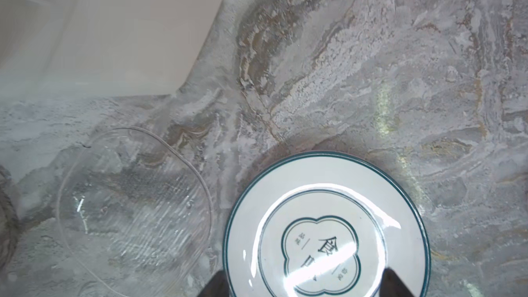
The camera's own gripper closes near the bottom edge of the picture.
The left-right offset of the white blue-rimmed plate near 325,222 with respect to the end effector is 23 mm right.
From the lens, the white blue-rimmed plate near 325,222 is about 242 mm away.
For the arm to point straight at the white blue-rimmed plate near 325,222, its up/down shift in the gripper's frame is 89 mm down.
